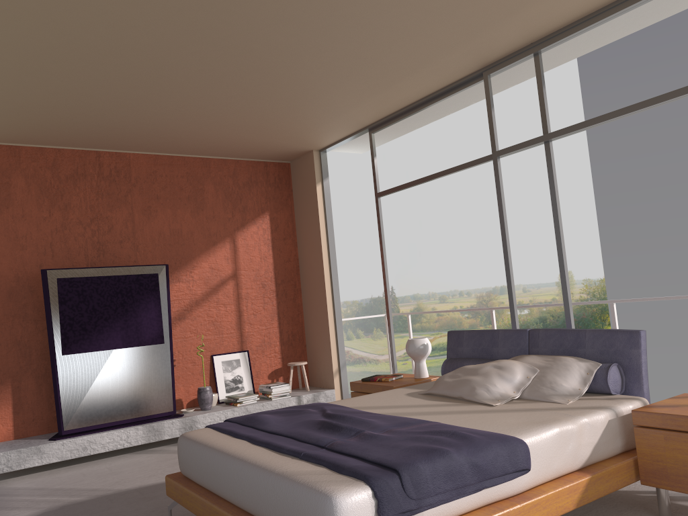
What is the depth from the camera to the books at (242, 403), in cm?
661.0
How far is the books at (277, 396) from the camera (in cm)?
682.6
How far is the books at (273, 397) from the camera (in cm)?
682.0
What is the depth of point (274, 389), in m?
6.81
